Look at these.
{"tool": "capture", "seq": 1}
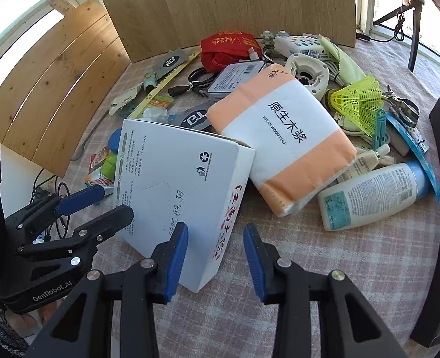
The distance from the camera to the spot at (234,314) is 14.1 cm.
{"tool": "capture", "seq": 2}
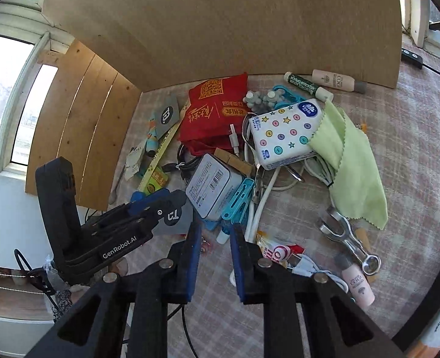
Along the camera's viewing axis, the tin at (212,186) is 21.6 cm out.
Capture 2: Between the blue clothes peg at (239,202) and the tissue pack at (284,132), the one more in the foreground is the tissue pack.
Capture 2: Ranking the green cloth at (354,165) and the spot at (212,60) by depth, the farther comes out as the spot at (212,60).
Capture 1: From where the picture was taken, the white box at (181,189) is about 12.7 cm away.
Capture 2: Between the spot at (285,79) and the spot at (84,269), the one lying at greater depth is the spot at (285,79).
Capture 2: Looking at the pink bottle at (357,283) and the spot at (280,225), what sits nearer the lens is the pink bottle at (357,283).
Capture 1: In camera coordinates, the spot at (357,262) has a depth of 12.7 cm.
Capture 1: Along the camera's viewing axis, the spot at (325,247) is 14.3 cm out.
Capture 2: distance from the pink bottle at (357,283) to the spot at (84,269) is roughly 24.2 cm
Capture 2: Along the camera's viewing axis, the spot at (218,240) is 22.7 cm out.
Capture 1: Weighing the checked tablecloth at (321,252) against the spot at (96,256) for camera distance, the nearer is the checked tablecloth at (321,252).
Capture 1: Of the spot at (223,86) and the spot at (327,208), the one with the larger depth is the spot at (223,86).
